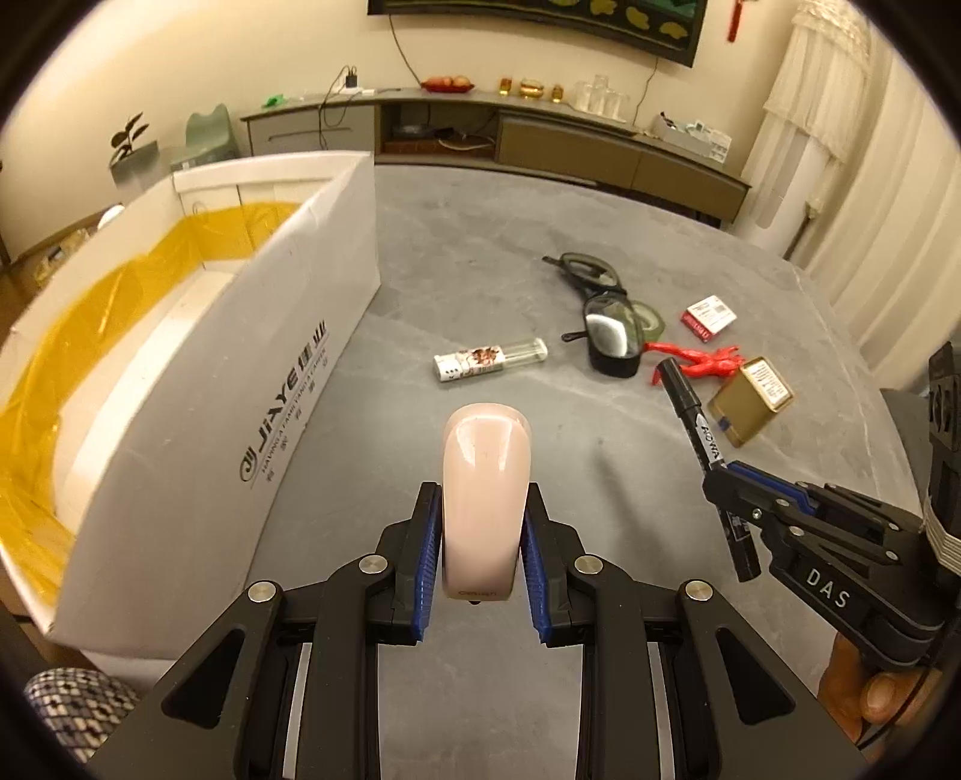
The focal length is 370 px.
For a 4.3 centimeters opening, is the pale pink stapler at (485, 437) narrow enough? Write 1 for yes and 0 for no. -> 1
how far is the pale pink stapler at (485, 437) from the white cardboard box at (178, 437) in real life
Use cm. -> Best guess: 10.8 centimeters.
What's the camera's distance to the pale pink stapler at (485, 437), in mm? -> Roughly 96 millimeters from the viewpoint.
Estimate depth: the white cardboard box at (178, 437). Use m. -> About 0.100 meters.
